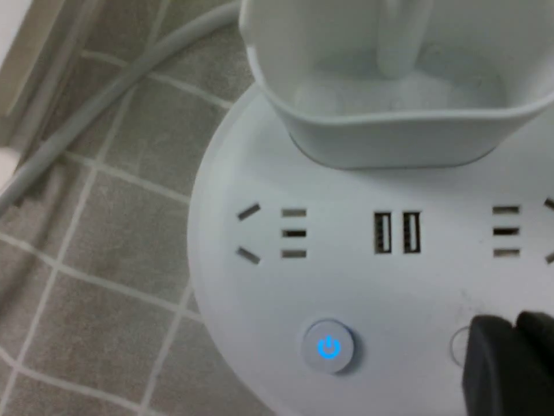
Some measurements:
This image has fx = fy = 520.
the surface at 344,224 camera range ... 0.160 metres
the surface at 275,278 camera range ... 0.163 metres
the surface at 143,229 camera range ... 0.197 metres
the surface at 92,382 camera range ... 0.197 metres
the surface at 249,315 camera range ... 0.164 metres
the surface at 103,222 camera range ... 0.199 metres
